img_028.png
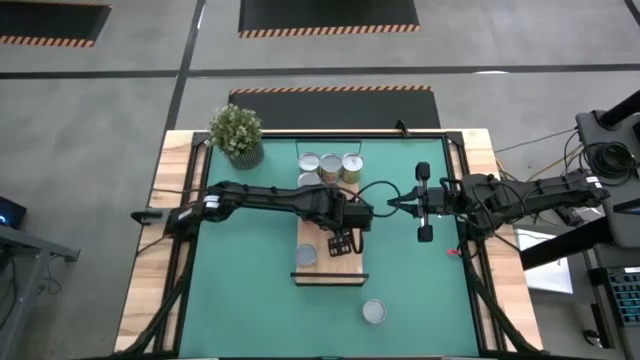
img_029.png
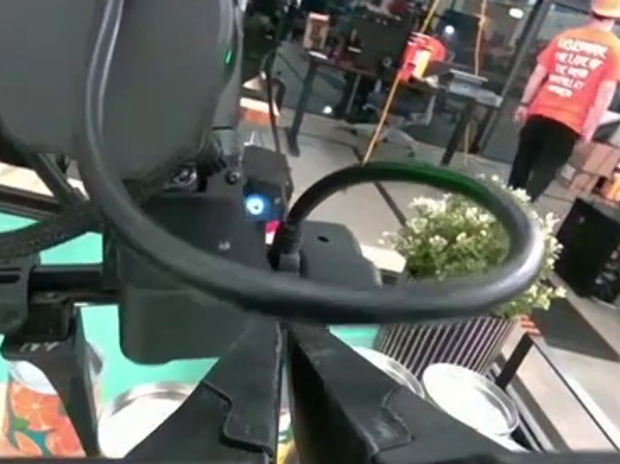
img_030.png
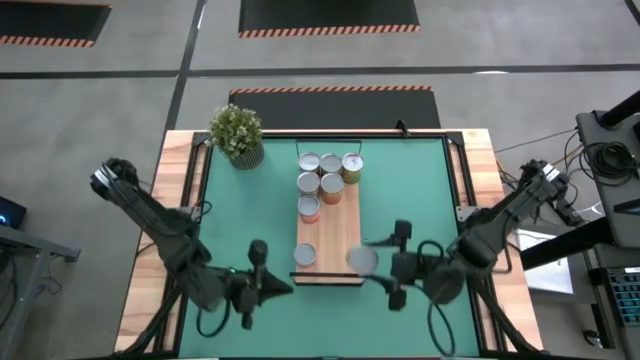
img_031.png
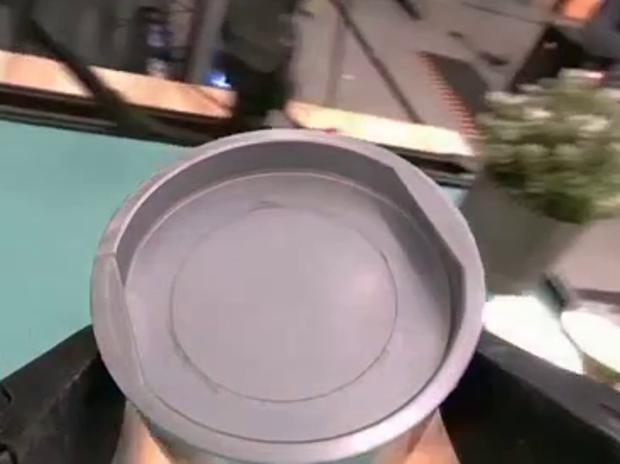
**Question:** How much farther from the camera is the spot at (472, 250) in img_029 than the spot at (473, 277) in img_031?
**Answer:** 18.5 inches

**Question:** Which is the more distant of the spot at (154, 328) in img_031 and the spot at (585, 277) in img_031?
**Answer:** the spot at (585, 277) in img_031

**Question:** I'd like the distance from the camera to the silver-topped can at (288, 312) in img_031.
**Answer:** 3.7 inches

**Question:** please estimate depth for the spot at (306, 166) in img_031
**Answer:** 4.4 inches

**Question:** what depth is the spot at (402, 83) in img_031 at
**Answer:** 126.1 inches

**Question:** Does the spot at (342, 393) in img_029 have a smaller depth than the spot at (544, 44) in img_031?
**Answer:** yes

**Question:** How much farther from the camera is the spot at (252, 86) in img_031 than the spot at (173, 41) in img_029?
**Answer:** 19.2 inches

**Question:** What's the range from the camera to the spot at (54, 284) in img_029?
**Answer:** 8.5 inches

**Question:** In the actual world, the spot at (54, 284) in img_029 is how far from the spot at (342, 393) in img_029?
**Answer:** 7.1 inches

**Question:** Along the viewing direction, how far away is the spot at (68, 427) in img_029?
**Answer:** 13.3 inches

